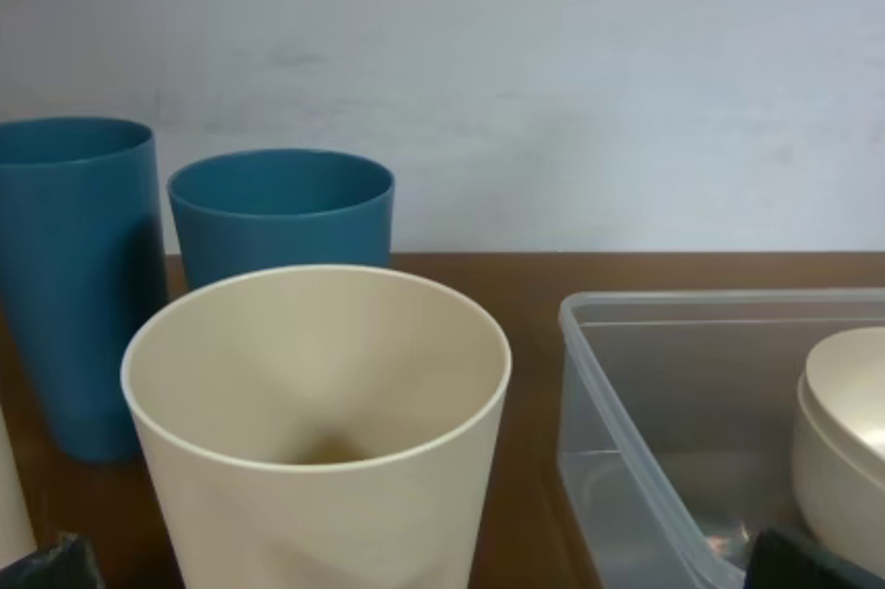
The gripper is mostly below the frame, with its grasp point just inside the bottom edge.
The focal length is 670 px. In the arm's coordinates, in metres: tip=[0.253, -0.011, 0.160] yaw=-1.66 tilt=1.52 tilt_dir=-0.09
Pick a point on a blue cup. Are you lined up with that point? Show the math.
Blue cup: at (54, 180)
Spot straight below the gripper: below the picture
Offset right in the picture ≈ -0.158 m
Offset up in the picture ≈ 0.207 m
Picture right, in the arm's axes = (cos(yaw), sin(yaw)) = (cos(-1.66), sin(-1.66)) = (-0.089, -0.996)
Picture up, in the arm's axes = (-sin(yaw), cos(yaw)) = (0.996, -0.089)
Move = offset right × picture right + offset up × picture up = -0.158 × (-0.089, -0.996) + 0.207 × (0.996, -0.089) = (0.220, 0.139) m
Goal = tip + move = (0.253, -0.011) + (0.220, 0.139) = (0.473, 0.128) m
Length of the move = √(0.220² + 0.139²) = 0.260 m
Lined up (within 0.02 m)? 0.260 ≥ 0.02, so no
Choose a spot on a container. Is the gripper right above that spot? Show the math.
Container: at (685, 358)
Spot straight below the gripper: below the picture
Offset right in the picture ≈ 0.139 m
Offset up in the picture ≈ 0.239 m
Picture right, in the arm's axes = (cos(yaw), sin(yaw)) = (cos(-1.66), sin(-1.66)) = (-0.089, -0.996)
Picture up, in the arm's axes = (-sin(yaw), cos(yaw)) = (0.996, -0.089)
Move = offset right × picture right + offset up × picture up = 0.139 × (-0.089, -0.996) + 0.239 × (0.996, -0.089) = (0.226, -0.160) m
Goal = tip + move = (0.253, -0.011) + (0.226, -0.160) = (0.479, -0.171) m
Length of the move = √(0.226² + (-0.160)²) = 0.277 m
Lined up (within 0.02 m)? 0.277 ≥ 0.02, so no
